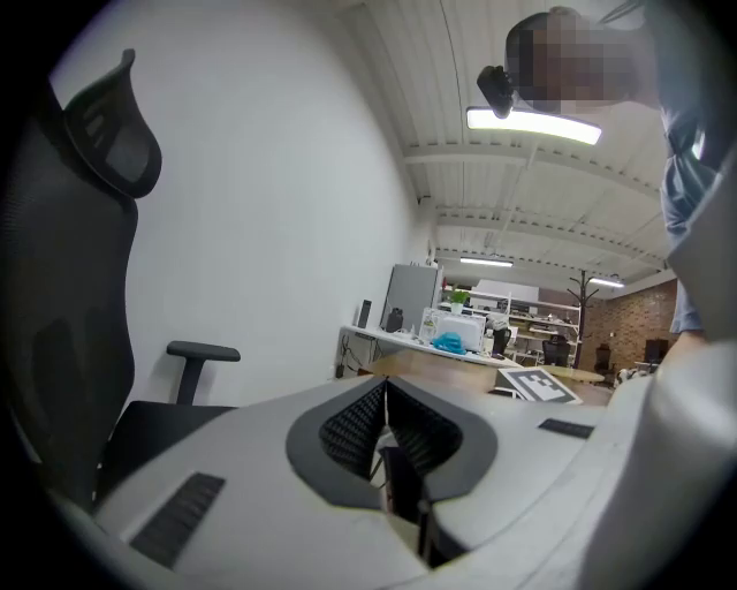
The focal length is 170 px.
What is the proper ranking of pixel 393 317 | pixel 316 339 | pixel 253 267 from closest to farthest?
pixel 253 267, pixel 316 339, pixel 393 317

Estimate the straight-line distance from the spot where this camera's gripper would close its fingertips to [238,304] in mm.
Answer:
728

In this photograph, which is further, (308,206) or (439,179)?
(439,179)

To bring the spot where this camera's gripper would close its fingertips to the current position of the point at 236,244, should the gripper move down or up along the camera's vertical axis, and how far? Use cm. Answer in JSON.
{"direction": "up", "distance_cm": 21.8}

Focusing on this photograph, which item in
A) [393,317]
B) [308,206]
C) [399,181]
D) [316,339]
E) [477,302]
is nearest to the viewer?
[308,206]

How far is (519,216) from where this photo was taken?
87.48 inches

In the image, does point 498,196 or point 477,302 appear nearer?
point 498,196

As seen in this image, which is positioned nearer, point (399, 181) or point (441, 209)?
point (399, 181)

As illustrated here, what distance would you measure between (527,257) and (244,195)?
4.74 m

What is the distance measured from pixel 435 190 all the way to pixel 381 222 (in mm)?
1447

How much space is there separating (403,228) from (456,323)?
135.5 centimetres

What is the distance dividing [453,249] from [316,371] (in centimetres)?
399.6

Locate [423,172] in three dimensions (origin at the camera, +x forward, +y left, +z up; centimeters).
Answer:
(205.0, -56.8, 157.6)

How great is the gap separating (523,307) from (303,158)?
183.76 inches

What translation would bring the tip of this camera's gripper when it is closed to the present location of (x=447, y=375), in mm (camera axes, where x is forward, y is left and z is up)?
(458, -232, -260)

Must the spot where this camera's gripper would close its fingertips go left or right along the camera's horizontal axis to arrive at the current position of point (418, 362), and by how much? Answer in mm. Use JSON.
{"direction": "right", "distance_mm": 155}

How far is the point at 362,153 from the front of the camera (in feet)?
3.54

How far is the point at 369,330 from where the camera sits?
1.26 metres

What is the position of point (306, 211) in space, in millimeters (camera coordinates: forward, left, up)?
(795, 375, 393)

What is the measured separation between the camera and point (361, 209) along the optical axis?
1.21 metres

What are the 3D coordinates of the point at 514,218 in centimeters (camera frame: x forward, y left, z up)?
(232.2, -218.8, 116.1)

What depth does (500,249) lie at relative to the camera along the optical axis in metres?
3.34

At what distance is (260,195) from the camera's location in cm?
56.8

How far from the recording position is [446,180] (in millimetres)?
2085

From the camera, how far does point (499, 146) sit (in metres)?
1.30

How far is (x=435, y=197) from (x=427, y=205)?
0.22 meters

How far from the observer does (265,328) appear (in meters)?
0.69
